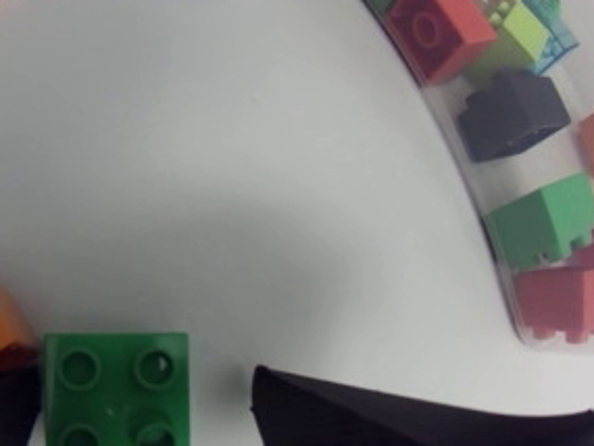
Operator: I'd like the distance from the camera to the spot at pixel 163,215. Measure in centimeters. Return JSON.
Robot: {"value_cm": 12.3}
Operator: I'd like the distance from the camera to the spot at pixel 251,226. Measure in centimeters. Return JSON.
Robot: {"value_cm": 13.2}
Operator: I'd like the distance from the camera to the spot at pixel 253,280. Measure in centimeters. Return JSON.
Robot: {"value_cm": 12.8}
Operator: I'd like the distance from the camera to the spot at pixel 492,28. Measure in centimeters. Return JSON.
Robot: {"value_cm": 12.9}
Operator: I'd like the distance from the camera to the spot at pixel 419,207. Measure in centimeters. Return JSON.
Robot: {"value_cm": 15.7}
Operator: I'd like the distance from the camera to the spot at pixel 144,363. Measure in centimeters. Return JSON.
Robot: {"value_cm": 9.5}
